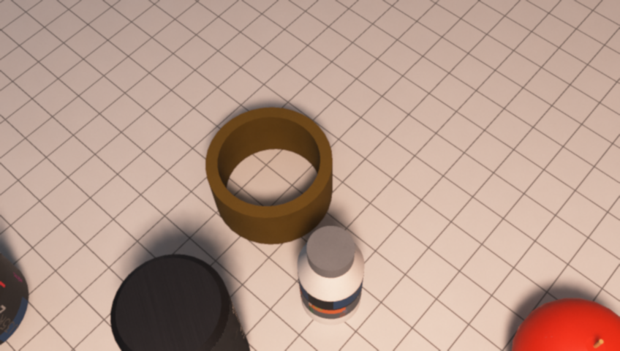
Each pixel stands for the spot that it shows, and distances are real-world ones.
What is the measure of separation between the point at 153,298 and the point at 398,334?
19.0 cm

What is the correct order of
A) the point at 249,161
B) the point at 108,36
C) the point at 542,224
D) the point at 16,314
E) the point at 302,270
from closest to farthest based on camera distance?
the point at 302,270 < the point at 16,314 < the point at 542,224 < the point at 249,161 < the point at 108,36

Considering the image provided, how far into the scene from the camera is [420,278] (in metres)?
0.51

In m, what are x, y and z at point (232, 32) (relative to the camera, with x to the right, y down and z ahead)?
(-0.071, -0.131, 0.623)

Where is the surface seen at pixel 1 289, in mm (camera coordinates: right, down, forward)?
(-207, 77, 457)

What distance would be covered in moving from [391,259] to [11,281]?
0.27 metres

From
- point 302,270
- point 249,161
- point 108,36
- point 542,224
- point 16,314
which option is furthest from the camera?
point 108,36

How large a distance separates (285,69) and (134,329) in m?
0.30

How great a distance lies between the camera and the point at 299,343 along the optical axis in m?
0.48

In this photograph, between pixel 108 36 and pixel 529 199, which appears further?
pixel 108 36

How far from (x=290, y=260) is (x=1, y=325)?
207 mm

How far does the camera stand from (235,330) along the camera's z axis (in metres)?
0.40

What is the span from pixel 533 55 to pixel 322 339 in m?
0.31

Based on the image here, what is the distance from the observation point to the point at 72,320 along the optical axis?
49.6 centimetres

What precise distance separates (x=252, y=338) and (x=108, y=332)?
105 mm

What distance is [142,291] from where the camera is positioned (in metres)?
0.38

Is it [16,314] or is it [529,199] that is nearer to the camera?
[16,314]

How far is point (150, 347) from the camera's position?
0.36m

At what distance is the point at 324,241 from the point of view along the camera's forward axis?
16.65 inches

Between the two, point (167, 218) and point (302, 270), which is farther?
point (167, 218)

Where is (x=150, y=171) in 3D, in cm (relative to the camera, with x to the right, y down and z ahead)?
(-13.0, -0.3, 55.5)

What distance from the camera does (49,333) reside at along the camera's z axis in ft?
1.61

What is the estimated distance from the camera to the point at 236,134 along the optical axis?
521 millimetres
